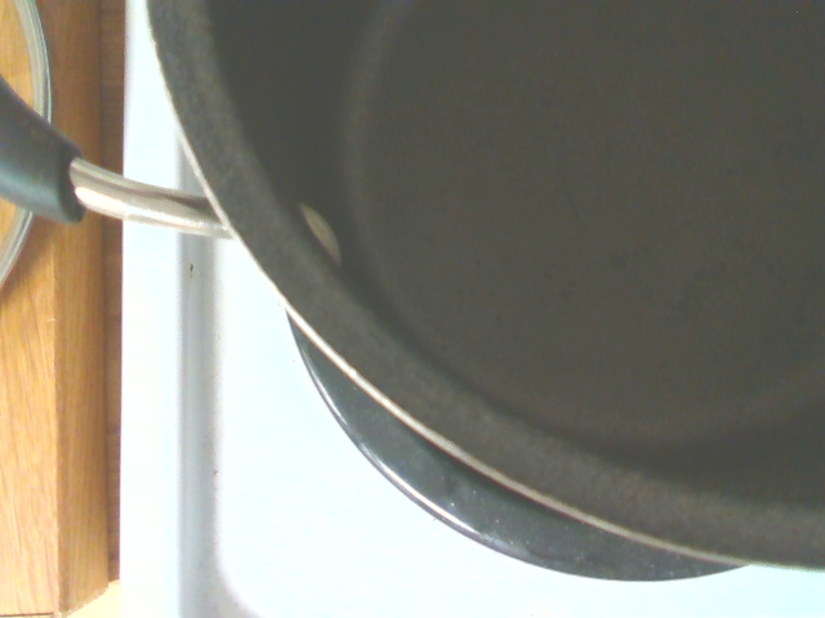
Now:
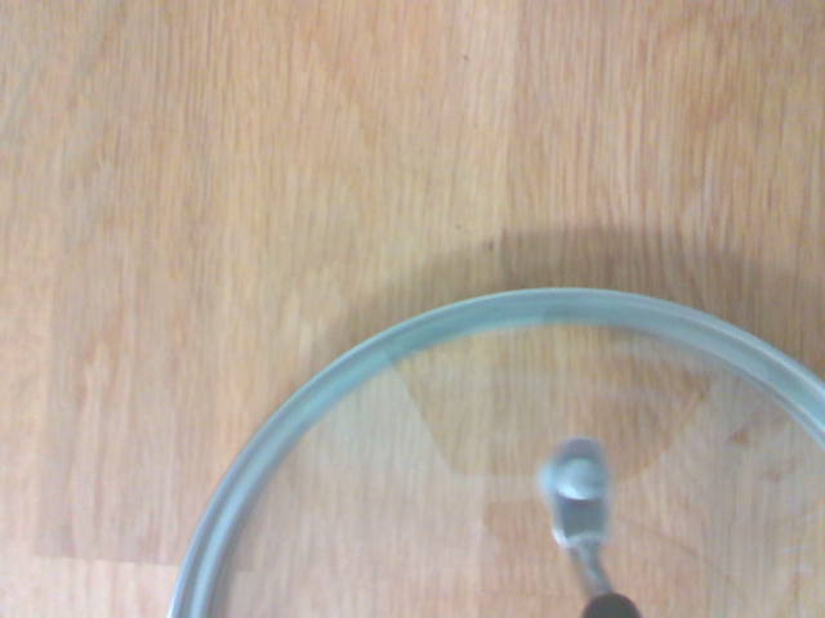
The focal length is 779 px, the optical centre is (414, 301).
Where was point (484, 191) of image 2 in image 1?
out of view
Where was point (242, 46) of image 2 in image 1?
out of view
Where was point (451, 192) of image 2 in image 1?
out of view
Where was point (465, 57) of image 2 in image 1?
out of view
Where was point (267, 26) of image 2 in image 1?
out of view
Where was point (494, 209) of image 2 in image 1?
out of view
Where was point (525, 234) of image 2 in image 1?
out of view
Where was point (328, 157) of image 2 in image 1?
out of view
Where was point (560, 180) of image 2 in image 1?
out of view
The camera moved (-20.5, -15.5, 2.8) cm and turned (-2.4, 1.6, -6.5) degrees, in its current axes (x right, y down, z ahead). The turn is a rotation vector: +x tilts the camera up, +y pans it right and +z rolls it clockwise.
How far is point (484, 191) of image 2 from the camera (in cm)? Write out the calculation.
Match in image 1: out of view, so can't triangulate
Depth by eye: about 18.0 cm
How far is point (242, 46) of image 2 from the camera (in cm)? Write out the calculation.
Match in image 1: out of view, so can't triangulate
Depth by eye: about 18.2 cm
